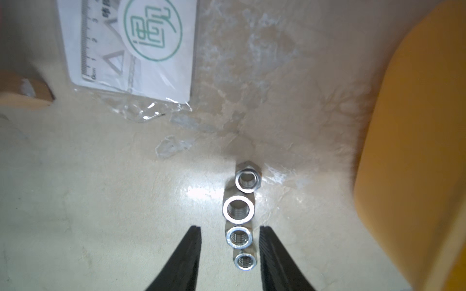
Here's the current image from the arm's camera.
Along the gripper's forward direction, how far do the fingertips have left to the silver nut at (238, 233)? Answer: 3 cm
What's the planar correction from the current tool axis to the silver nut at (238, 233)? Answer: 1 cm to the right, 4 cm down
